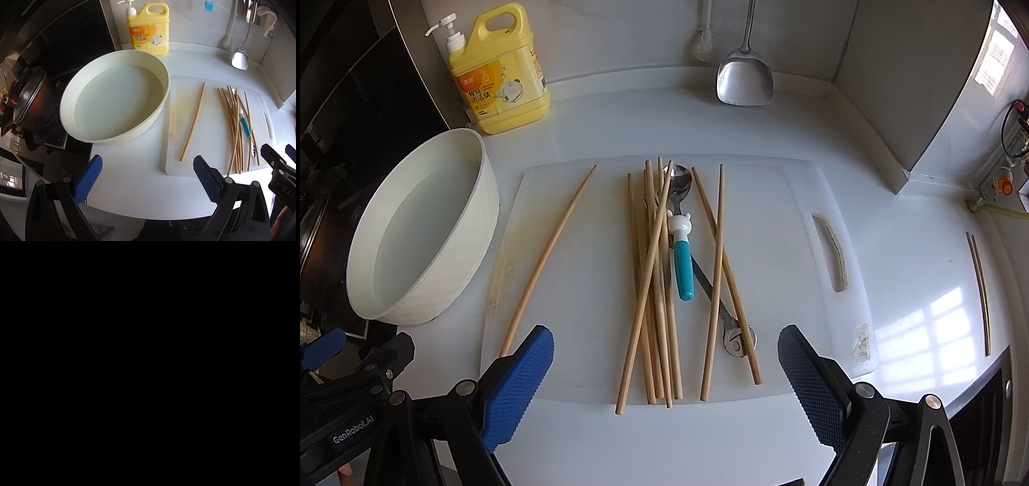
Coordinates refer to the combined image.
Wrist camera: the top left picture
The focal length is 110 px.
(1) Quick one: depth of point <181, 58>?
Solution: 0.374 m
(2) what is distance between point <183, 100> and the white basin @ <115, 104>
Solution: 0.176 m
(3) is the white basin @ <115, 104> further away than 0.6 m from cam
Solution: No
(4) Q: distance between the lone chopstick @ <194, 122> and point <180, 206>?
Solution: 0.191 m
